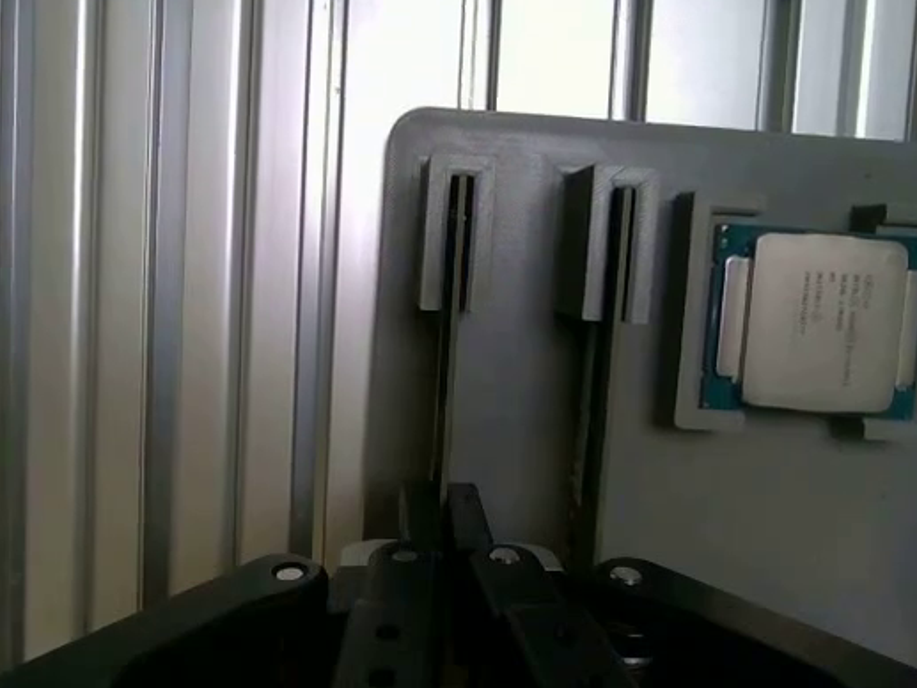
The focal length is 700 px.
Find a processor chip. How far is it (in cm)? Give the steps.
Position in the image: (818, 323)
Endpoints: (810, 412), (822, 234)
Size in pixels = √((822 − 810)² + (412 − 234)²) = 178 px
Actual size ≈ 4.2 cm
Distance = focal length × actual size ÷ size in pixels = 700 × 4.2 ÷ 178 = 16.5 cm
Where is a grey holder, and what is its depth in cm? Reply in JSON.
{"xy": [774, 527], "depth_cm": 17.9}
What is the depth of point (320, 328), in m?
0.18
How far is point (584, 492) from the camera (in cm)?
17.2
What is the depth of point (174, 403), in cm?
18.5
